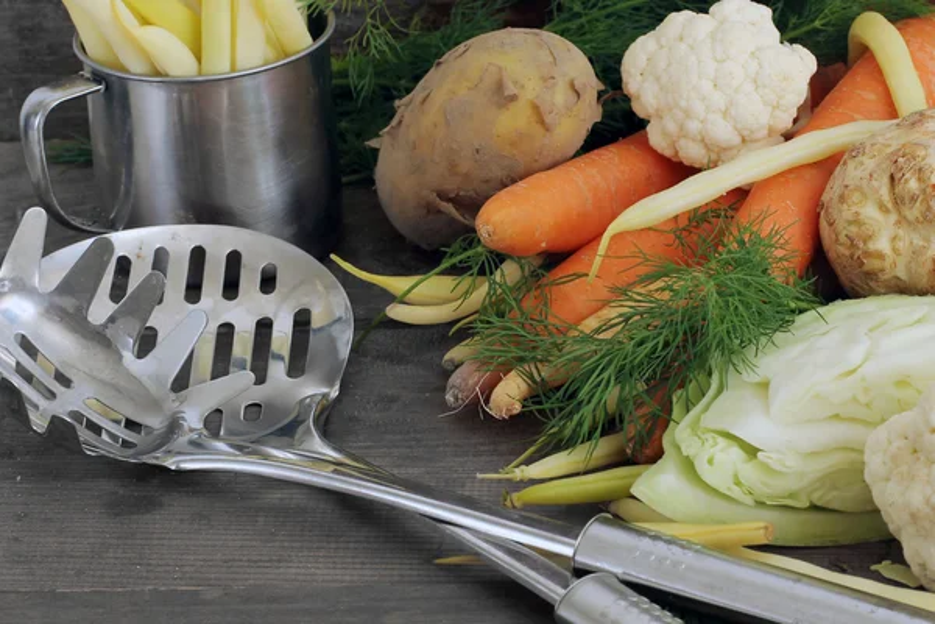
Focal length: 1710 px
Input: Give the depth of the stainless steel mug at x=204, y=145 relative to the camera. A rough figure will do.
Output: 62 cm.
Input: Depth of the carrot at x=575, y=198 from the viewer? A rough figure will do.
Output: 63 cm.
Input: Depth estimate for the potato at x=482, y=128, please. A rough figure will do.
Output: 63 cm.
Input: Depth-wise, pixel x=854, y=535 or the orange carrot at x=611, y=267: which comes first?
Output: Pixel x=854, y=535.
